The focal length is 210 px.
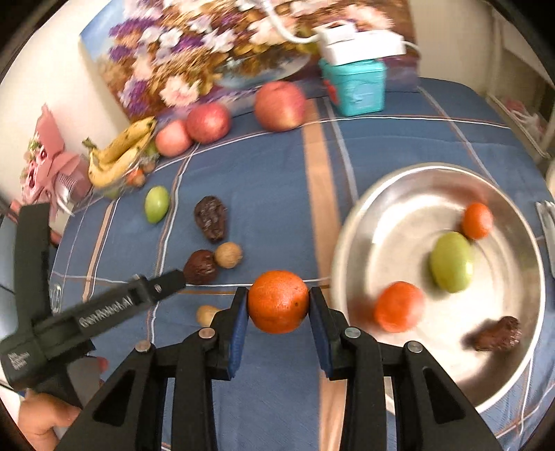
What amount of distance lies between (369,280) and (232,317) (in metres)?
0.13

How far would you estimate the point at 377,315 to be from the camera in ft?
0.46

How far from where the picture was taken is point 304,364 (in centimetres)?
15.4

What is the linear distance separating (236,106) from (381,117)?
25.0 centimetres

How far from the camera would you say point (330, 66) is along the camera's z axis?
20.6 centimetres

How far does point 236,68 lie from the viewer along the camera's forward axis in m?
0.27

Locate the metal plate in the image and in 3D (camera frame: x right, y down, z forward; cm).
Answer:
(360,222), at (6.9, -1.3, 16.4)

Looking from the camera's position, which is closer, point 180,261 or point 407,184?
point 407,184

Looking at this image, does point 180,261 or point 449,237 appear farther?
point 180,261

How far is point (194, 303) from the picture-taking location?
207mm

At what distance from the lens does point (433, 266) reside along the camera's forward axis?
13.9 cm

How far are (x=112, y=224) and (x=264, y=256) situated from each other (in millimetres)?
344

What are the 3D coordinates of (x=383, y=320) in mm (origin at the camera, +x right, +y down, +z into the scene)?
(78, 60, 133)

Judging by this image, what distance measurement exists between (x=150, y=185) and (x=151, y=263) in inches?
6.60

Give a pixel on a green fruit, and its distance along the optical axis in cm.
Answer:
(451, 261), 12.2 cm

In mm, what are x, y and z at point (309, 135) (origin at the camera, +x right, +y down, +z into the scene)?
(44, -139, 260)

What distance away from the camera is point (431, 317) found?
0.447ft

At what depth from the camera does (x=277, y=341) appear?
0.552 ft

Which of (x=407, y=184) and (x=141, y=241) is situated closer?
(x=407, y=184)

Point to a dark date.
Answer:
[498, 333]
